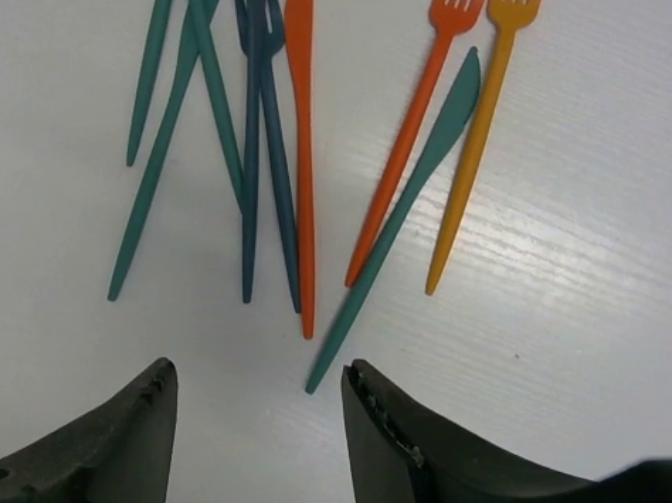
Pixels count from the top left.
**If y grows downward from the top of the photo, does the teal knife located at (x=401, y=216) have a bigger y than the orange fork located at (x=418, y=108)?**
yes

**If the orange knife located at (x=301, y=123) were slid straight toward the yellow fork located at (x=482, y=123), would it move left or right across the image?**
right

**From the camera's view, to catch the orange knife located at (x=301, y=123) before it topples sideways into the orange fork located at (x=418, y=108), put the support on its left or right side?**
right

**In the camera's view, shifting the gripper which way, right or left, would narrow the sideways gap to the yellow fork located at (x=482, y=123)?**
right

